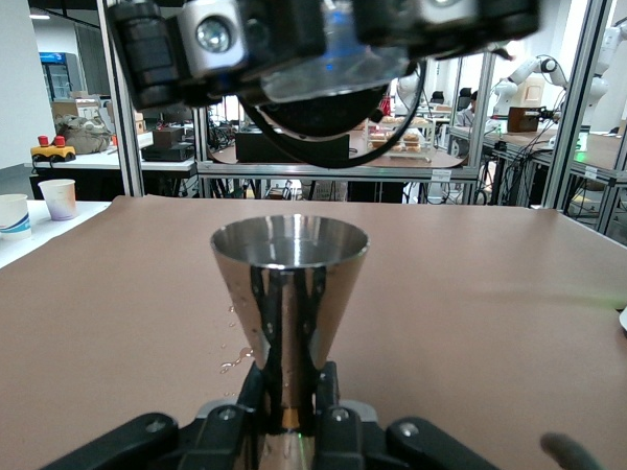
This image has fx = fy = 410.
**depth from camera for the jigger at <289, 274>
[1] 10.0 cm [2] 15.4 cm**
[1] 10.0 cm

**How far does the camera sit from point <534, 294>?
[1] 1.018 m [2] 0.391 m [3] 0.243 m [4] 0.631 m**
[4] 0.631 m

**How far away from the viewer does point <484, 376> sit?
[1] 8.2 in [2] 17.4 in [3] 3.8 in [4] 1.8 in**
[2] 17.4 in

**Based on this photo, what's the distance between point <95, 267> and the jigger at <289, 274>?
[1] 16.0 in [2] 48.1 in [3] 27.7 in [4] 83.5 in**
[3] 27.7 in

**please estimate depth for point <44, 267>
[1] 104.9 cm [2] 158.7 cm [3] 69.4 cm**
[3] 69.4 cm

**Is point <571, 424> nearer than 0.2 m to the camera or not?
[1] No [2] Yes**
[1] No

